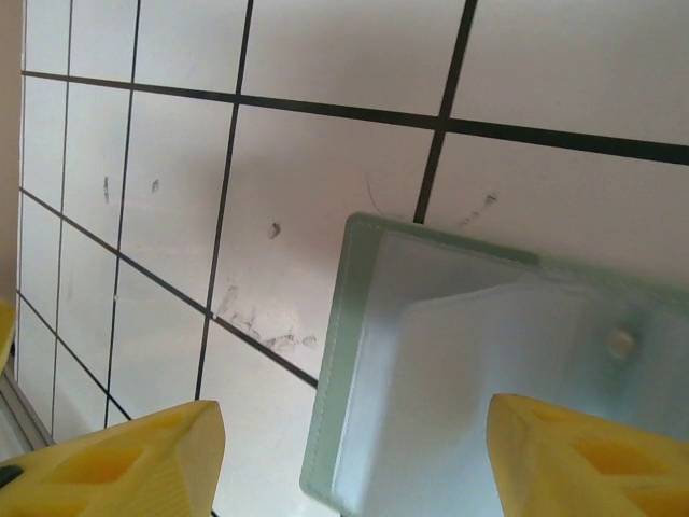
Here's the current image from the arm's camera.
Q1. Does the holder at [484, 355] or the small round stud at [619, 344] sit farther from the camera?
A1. the holder

